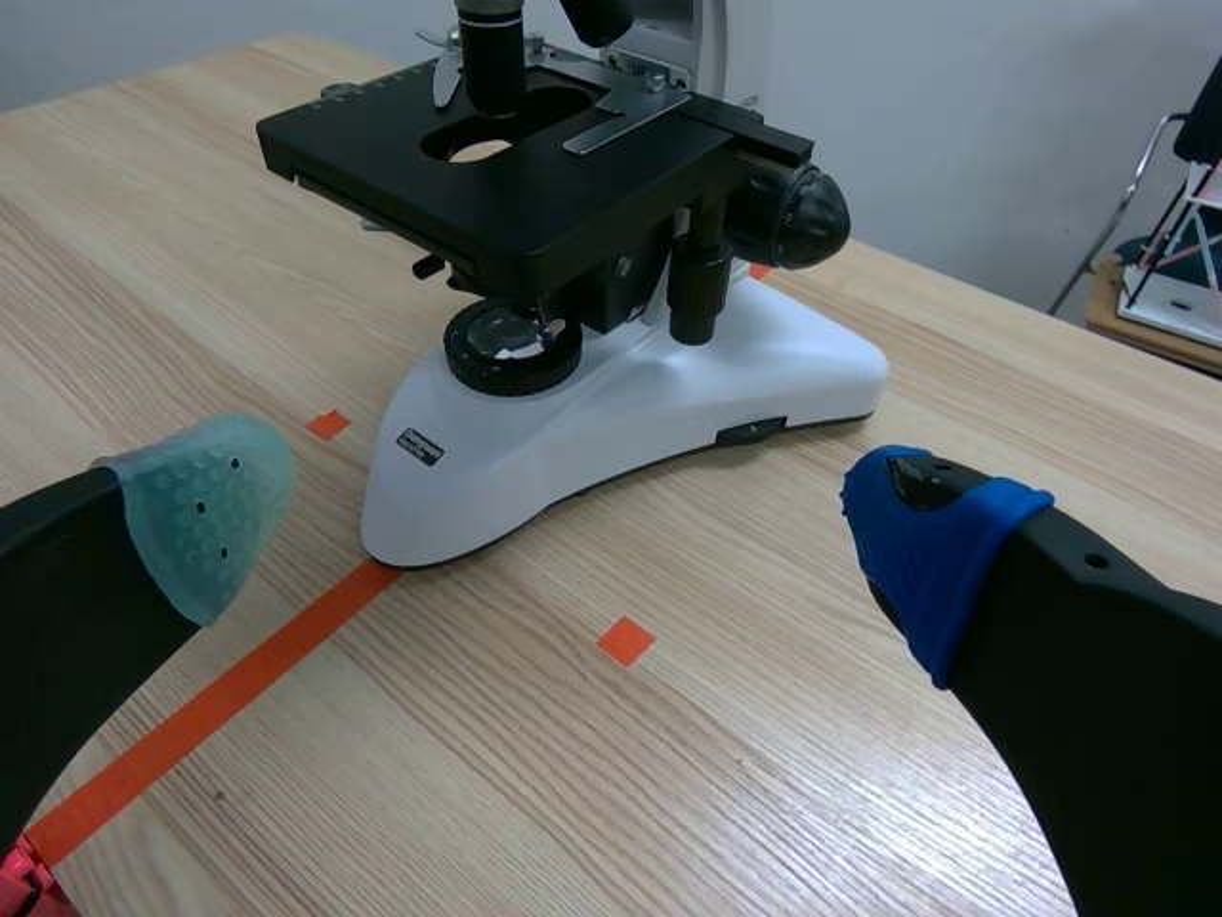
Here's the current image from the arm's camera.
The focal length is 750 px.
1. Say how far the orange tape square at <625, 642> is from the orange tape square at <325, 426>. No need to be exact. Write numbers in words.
Twenty-two centimetres.
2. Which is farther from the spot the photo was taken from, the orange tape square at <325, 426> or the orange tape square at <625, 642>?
The orange tape square at <325, 426>.
